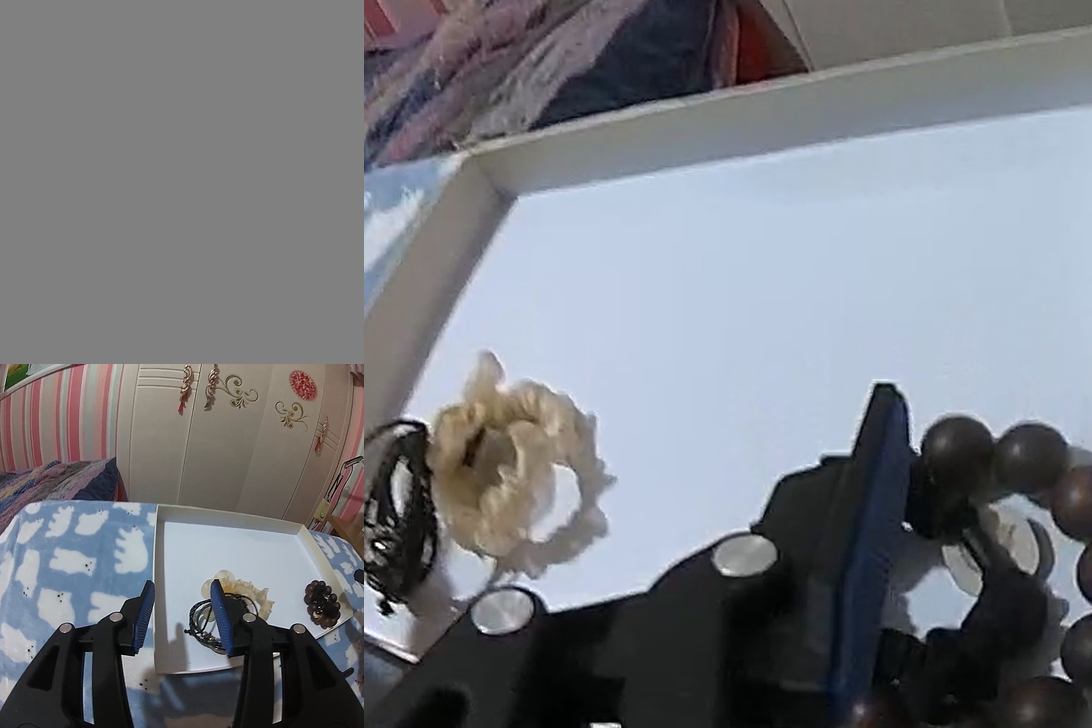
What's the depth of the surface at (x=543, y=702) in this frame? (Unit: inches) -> 3.0 inches
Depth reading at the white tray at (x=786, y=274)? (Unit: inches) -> 11.5 inches
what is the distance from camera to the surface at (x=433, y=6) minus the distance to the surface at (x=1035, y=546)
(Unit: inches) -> 79.8 inches
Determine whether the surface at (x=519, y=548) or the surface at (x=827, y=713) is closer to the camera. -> the surface at (x=827, y=713)
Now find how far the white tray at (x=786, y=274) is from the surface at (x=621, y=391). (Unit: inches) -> 2.9 inches
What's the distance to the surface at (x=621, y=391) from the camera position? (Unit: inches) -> 11.7 inches
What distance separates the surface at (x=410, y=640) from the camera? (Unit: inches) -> 10.8 inches
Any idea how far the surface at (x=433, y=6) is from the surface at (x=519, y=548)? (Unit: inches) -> 93.5 inches
